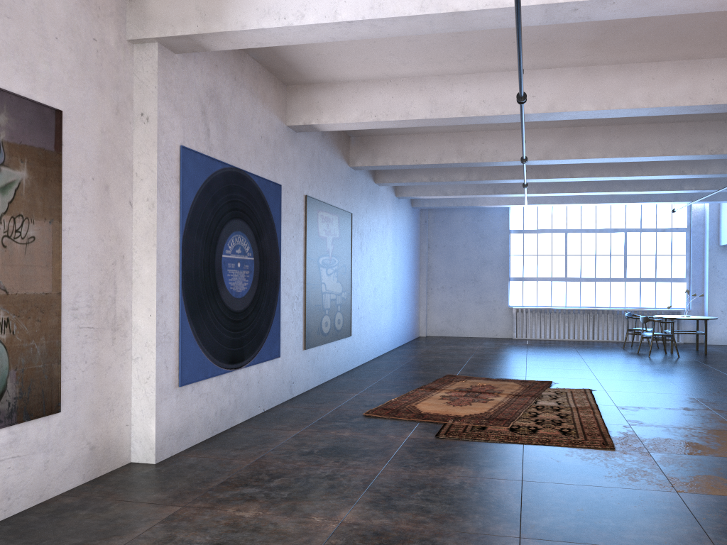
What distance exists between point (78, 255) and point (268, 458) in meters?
2.24

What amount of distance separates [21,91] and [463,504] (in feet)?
13.1

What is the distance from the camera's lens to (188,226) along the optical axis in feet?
18.5

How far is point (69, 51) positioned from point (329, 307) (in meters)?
5.65

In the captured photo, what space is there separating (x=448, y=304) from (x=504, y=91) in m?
10.8

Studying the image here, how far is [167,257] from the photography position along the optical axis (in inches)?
209

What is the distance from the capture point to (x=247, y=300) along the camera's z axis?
6817mm

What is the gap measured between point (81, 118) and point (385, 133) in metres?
6.31

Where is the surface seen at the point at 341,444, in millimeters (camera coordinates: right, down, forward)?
(-455, 1471, 5839)

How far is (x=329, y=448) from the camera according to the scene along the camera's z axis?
571cm

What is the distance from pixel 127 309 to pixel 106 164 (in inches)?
45.8

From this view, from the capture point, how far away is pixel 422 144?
10381 millimetres

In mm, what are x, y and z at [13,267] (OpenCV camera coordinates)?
(-2403, -117, 4005)

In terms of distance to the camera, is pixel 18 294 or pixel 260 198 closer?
pixel 18 294

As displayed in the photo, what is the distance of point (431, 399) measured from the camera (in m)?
7.98

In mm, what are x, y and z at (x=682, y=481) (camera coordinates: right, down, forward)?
(2243, 1498, 4820)

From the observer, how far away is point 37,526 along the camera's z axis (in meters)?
3.85

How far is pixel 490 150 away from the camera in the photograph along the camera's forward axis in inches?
399

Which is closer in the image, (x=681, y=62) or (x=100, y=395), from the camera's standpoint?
(x=100, y=395)

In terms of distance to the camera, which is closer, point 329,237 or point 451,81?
point 451,81

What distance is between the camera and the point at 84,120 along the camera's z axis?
4.64m

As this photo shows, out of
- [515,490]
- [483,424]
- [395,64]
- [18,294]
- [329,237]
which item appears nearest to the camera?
[18,294]

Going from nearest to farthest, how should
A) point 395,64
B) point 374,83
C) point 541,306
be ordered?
point 395,64 < point 374,83 < point 541,306
